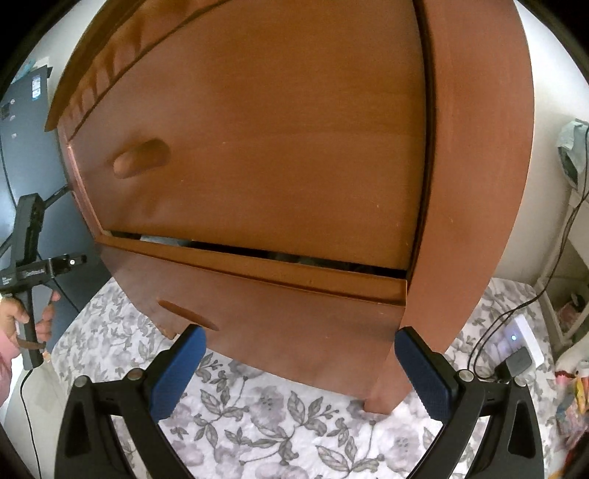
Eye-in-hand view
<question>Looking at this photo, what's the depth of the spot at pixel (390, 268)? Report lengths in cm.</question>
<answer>11 cm</answer>
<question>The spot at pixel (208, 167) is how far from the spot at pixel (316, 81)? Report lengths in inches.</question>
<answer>3 in</answer>
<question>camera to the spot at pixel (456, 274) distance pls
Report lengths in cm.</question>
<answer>9 cm</answer>
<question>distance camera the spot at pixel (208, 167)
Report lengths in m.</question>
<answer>0.11 m</answer>
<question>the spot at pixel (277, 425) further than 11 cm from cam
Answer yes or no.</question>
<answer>yes</answer>
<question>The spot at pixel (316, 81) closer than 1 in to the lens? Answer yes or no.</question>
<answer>no</answer>
